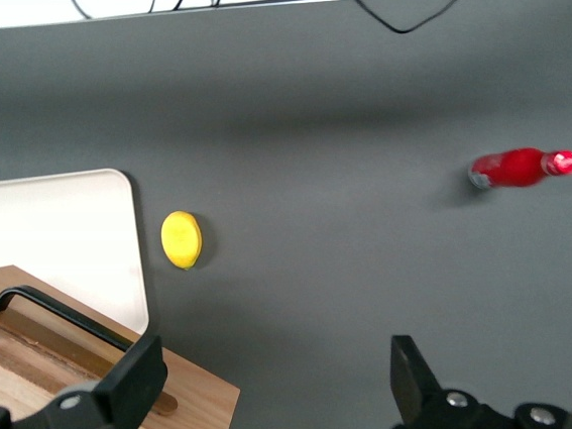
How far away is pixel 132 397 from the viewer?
11.8cm

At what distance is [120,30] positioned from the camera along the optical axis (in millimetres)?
600

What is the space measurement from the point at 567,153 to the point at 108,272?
64.5 cm

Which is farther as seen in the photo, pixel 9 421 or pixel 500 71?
pixel 500 71

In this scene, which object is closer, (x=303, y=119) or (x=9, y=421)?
(x=9, y=421)

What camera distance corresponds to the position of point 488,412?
9.6cm

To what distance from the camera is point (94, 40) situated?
60.0 centimetres

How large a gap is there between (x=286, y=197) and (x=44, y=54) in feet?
1.419

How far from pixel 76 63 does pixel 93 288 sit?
350mm

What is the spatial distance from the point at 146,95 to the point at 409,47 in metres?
0.416

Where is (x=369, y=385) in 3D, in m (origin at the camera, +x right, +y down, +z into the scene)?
(0.135, 0.275, 0.623)

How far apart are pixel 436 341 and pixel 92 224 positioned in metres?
0.575

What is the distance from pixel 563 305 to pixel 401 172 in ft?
1.136

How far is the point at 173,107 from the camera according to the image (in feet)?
1.983

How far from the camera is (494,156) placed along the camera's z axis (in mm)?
547

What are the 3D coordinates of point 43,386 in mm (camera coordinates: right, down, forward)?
(-152, 108, 248)

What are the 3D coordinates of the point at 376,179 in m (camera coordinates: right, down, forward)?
(0.143, -0.056, 0.609)

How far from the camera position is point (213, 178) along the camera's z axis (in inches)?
23.96

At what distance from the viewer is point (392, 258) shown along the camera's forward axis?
614 mm

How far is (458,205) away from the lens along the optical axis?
2.003 feet
